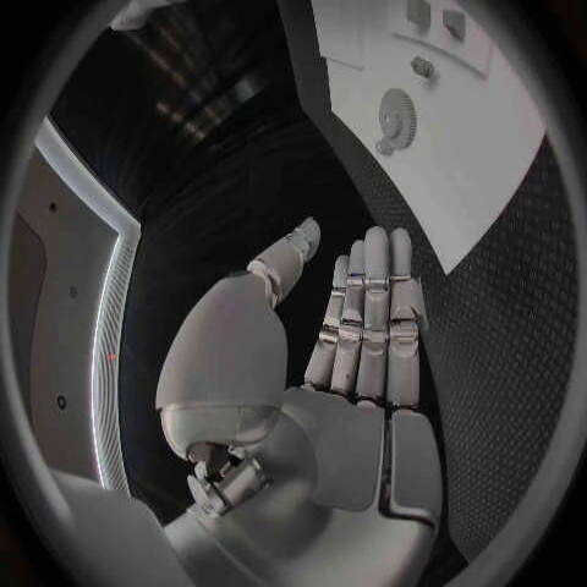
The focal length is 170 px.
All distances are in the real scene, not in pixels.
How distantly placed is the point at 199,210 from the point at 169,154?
0.69m

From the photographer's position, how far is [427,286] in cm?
20.4

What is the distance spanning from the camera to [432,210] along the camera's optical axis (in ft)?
0.49

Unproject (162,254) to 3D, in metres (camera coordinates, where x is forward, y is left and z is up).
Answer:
(1.056, 1.066, 0.246)

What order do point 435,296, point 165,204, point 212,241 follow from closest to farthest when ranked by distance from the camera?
point 435,296 < point 212,241 < point 165,204

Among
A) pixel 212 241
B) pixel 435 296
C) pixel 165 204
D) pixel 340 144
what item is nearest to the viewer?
pixel 435 296

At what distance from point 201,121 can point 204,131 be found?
8.2cm

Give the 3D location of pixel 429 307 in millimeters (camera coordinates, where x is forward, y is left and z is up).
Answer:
(208, -206, -17)

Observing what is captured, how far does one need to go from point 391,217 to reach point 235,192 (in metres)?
1.11

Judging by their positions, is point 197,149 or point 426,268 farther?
point 197,149

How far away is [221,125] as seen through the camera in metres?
1.06

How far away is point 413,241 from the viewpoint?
0.679ft

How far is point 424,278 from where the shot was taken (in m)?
0.20

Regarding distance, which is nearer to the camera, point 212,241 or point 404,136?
point 404,136

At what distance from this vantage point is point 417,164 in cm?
14.5

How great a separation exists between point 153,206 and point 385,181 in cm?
204.0

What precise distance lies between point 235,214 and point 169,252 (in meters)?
0.60

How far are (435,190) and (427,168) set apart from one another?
2.2 centimetres

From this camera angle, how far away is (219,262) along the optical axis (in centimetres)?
89.4

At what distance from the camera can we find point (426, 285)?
207 millimetres

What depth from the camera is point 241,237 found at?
0.91 metres

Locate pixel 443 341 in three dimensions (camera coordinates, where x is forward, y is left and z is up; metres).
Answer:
(0.184, -0.216, -0.057)

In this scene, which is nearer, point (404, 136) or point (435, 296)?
point (404, 136)
